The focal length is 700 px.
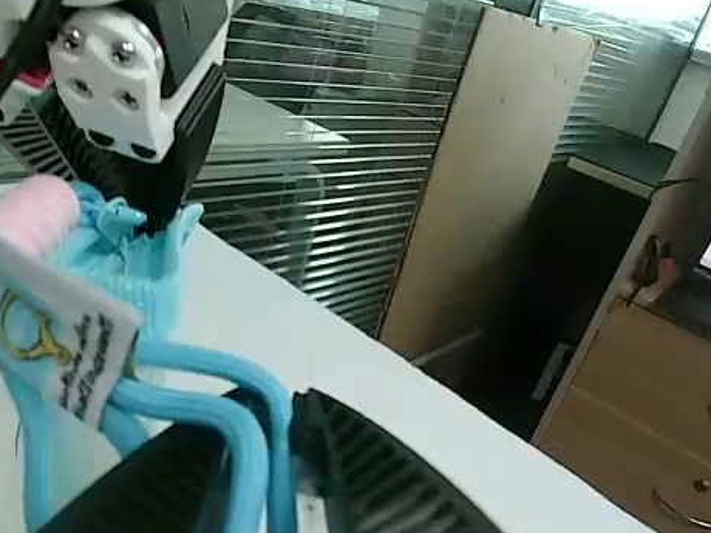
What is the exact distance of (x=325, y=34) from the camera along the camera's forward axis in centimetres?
109.1

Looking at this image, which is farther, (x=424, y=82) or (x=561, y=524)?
(x=424, y=82)

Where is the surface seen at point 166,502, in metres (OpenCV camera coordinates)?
(-0.028, 0.034, 0.099)

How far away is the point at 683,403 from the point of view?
1.22 meters

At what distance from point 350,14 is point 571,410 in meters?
0.83

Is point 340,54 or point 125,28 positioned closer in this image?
point 125,28

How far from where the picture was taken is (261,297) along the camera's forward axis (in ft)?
1.96

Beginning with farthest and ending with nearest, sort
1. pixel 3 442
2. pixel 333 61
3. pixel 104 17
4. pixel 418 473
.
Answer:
pixel 333 61, pixel 3 442, pixel 104 17, pixel 418 473

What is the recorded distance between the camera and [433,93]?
1322 millimetres

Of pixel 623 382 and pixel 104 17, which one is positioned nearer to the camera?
pixel 104 17

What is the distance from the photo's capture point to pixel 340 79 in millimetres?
1156

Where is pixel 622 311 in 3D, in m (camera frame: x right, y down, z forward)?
(0.475, 0.081, 1.272)

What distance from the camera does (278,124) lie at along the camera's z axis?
1.11 m

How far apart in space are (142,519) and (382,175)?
4.108ft

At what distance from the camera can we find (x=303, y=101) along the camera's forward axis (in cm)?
112.1

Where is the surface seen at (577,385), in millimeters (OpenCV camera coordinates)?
(421, 227, 1343)

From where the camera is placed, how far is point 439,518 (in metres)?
0.10

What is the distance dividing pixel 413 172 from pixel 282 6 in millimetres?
469

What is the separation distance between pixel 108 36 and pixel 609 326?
49.46 inches

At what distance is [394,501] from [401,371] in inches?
17.96

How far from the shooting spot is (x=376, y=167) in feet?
4.28

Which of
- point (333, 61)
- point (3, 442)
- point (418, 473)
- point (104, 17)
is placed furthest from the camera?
point (333, 61)

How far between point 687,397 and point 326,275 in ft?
2.19
